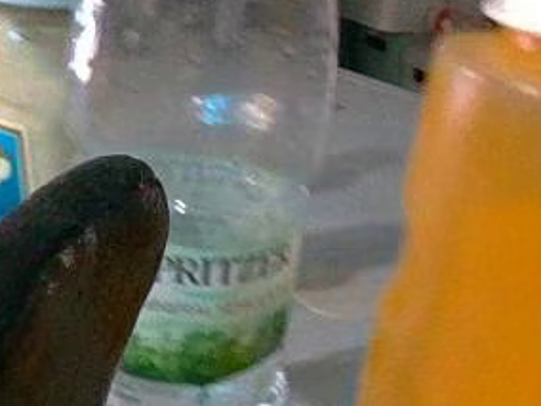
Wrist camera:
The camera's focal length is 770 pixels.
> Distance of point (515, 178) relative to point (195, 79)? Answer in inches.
3.2
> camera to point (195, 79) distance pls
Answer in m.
0.165
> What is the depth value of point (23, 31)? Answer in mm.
233
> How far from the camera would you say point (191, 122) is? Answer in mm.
168
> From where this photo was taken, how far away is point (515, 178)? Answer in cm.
10.8
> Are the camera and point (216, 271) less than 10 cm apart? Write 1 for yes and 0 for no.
0
